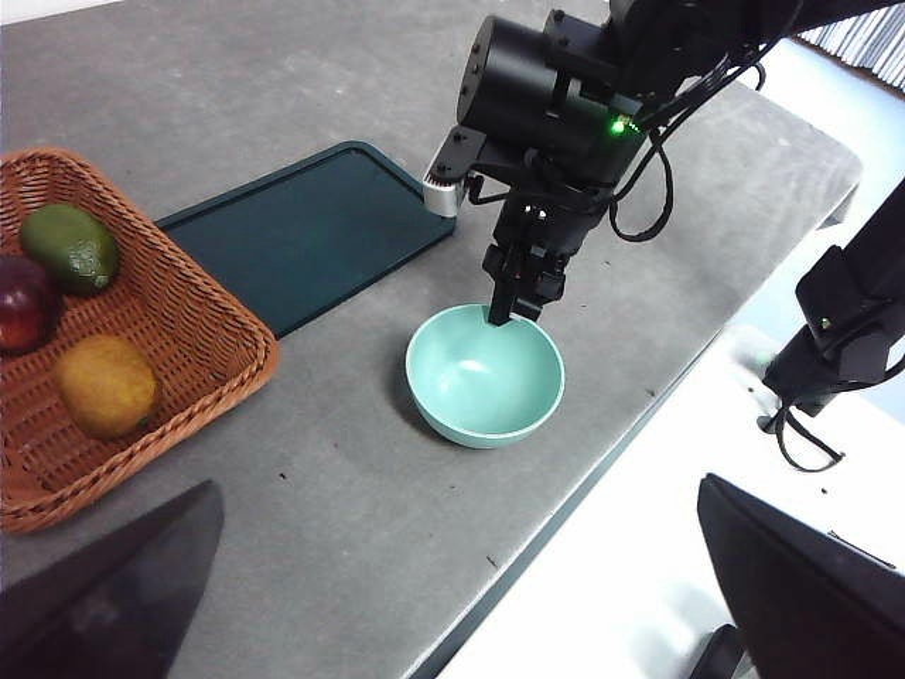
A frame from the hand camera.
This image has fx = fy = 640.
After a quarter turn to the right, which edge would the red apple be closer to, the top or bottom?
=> top
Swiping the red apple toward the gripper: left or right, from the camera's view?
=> right
